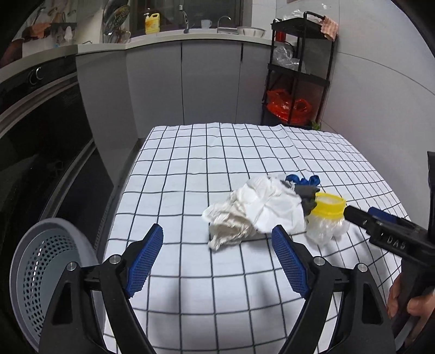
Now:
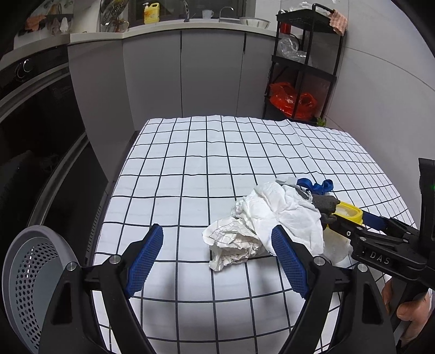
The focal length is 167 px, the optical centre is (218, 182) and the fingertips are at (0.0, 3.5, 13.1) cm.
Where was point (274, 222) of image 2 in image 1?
[261, 206]
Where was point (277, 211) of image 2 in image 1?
[264, 197]
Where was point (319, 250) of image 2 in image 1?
[300, 227]
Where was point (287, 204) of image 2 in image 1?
[272, 191]
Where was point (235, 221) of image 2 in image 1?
[229, 206]
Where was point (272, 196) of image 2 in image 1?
[260, 186]
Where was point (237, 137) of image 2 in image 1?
[234, 141]
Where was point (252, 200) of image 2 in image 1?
[244, 190]
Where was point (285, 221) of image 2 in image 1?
[270, 205]
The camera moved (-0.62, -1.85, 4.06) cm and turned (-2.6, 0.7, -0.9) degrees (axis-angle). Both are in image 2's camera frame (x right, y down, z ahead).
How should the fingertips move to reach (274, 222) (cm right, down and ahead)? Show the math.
In image 1: (261, 206)
Lens distortion: too large to triangulate
Estimated depth ≈ 14.8 cm
Right of the camera ≈ 5.3 cm
Down from the camera ≈ 3.8 cm
From the fingertips = (right, down, depth) - fingertips = (5.3, 3.8, 14.8) - (0.0, 3.5, 13.1) = (5.3, 0.3, 1.7) cm
Between the fingers? no
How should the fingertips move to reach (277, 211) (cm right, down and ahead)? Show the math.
In image 1: (264, 197)
Lens distortion: small
Corrected for the turn = (264, 197) rotated by (2.6, -0.7, 0.9) degrees = (261, 190)
Parallax in y = 190 - 211 = -21 px
Pixels from centre = 190 - 182 = 8 px
Depth = (focal length · move down - pixels from centre · move ahead) / parallax = (167 · (-1.85) - 8 · 4.06) / (-21) = (-308.95 - 32.48) / (-21) = -341.43 / (-21) = 16.3 cm
Right of the camera ≈ 6.2 cm
Down from the camera ≈ 3.0 cm
From the fingertips = (right, down, depth) - fingertips = (6.2, 3.0, 16.3) - (0.0, 3.5, 13.1) = (6.2, -0.5, 3.2) cm
Between the fingers? no
